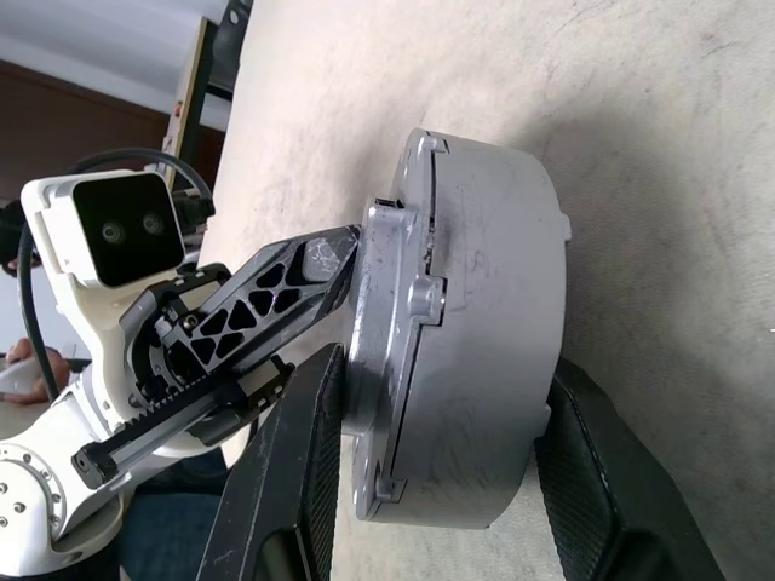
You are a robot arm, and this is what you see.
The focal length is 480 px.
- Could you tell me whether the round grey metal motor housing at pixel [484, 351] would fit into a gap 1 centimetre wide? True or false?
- false
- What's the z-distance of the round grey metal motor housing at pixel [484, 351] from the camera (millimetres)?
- approx. 74 millimetres
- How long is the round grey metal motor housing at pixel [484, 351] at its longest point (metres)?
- approx. 0.072 metres
